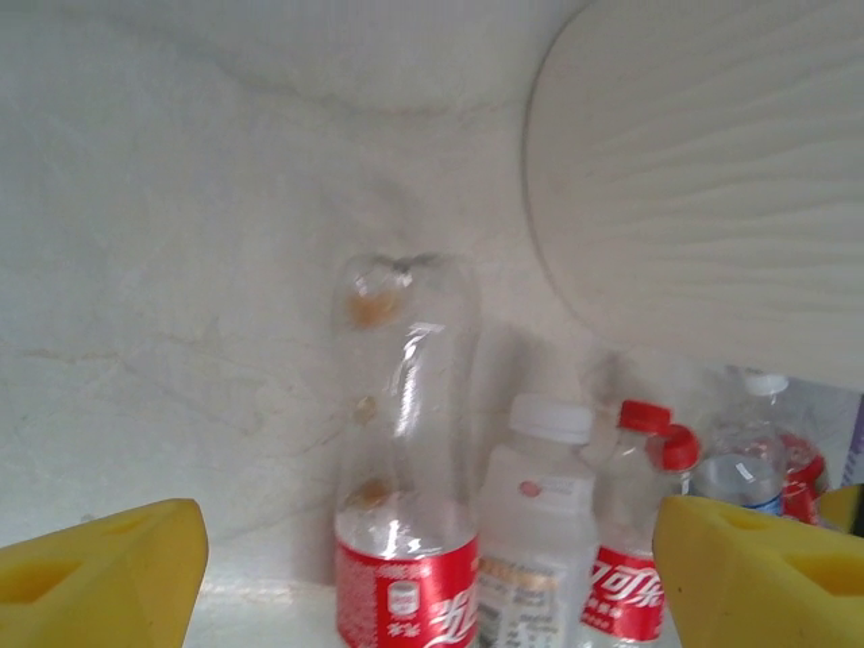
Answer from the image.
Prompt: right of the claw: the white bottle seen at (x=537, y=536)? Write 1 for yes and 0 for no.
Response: 1

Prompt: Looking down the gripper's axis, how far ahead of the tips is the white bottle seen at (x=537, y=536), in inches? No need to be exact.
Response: Around 4 in.

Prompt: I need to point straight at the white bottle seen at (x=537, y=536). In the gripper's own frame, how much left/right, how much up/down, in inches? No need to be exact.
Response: 2 in right, 5 in down.

